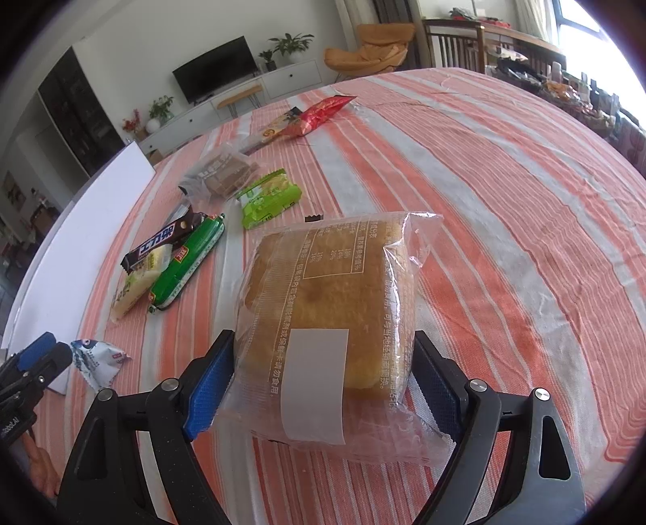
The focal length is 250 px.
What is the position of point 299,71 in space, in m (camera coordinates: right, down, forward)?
(-0.210, -2.054, 2.013)

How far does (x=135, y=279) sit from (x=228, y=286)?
0.097m

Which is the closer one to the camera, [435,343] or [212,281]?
[435,343]

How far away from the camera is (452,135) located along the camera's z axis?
0.219 meters

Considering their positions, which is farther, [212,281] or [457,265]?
[212,281]

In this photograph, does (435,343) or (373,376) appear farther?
(435,343)

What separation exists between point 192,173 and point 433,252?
0.297 metres

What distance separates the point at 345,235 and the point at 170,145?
3.076 meters

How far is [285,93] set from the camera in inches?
85.24

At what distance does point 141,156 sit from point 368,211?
51.2 cm

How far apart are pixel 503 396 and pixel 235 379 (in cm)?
10.3

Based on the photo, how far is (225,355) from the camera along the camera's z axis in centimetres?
9.2

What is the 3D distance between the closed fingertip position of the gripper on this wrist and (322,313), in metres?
0.043

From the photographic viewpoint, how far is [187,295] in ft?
0.594

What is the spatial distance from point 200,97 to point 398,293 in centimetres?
304.7

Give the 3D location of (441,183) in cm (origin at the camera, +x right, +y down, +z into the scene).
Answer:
(10.0, -6.8, 17.8)

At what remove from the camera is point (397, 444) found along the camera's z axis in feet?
0.275

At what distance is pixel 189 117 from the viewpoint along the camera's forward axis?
208.7 cm

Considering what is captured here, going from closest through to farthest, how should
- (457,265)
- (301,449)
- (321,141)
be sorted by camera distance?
(301,449) → (457,265) → (321,141)

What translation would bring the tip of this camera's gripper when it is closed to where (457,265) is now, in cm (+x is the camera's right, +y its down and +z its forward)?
(8.2, -3.7, 0.4)

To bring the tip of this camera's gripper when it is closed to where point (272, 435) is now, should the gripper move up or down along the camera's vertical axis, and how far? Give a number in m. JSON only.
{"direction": "down", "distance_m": 0.031}

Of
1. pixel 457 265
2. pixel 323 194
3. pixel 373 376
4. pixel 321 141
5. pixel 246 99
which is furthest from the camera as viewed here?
pixel 246 99

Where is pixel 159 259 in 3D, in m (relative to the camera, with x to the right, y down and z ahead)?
(-0.136, -0.007, 0.181)

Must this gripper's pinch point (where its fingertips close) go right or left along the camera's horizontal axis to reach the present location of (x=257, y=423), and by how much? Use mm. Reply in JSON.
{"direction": "left", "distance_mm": 25}

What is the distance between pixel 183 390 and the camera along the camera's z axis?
0.066 metres

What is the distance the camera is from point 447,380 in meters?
0.071

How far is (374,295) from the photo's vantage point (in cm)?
8.9
